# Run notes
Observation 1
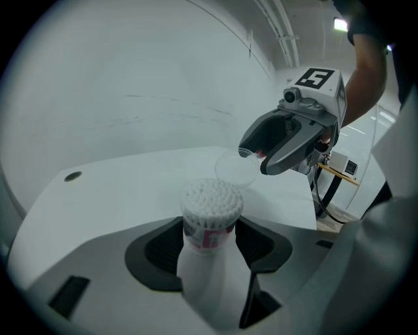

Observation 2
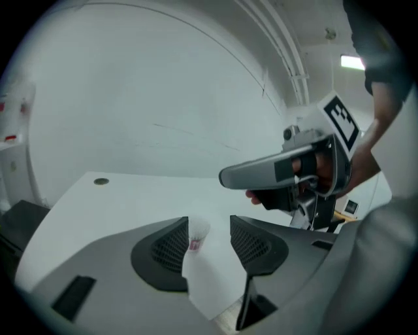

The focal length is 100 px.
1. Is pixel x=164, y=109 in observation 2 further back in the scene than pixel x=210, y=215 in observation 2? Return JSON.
{"value": true}
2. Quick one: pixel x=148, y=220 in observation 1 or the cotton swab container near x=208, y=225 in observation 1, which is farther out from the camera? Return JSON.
{"value": "pixel x=148, y=220 in observation 1"}
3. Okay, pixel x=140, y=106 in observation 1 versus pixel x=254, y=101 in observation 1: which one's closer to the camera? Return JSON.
{"value": "pixel x=140, y=106 in observation 1"}
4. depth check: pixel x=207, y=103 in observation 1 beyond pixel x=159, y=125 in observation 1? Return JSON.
{"value": true}
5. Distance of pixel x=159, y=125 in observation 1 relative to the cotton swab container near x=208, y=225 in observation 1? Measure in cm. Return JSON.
{"value_cm": 69.5}
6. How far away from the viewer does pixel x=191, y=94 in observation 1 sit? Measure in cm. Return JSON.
{"value_cm": 63.7}
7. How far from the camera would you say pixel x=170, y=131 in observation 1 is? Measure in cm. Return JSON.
{"value_cm": 64.7}
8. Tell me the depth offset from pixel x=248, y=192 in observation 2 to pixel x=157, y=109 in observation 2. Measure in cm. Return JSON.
{"value_cm": 44.9}
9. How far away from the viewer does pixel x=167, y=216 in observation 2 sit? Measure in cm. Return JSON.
{"value_cm": 27.5}
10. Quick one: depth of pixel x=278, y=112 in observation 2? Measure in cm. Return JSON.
{"value_cm": 165.9}
